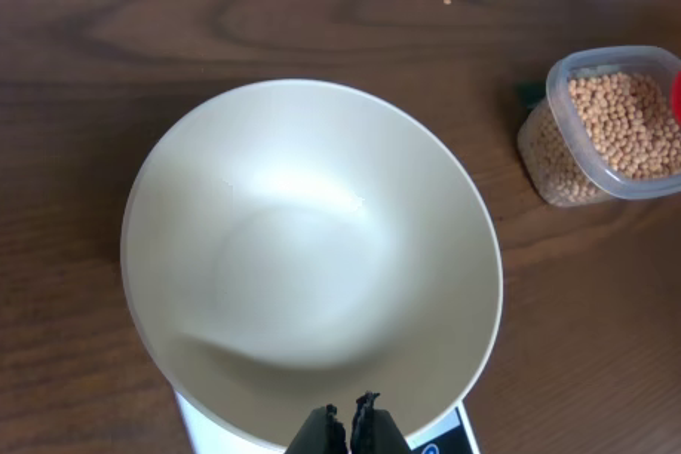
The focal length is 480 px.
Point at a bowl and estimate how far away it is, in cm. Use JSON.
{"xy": [310, 252], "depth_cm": 27.4}
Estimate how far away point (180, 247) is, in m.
0.225
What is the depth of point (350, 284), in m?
0.276
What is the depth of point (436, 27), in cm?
41.5
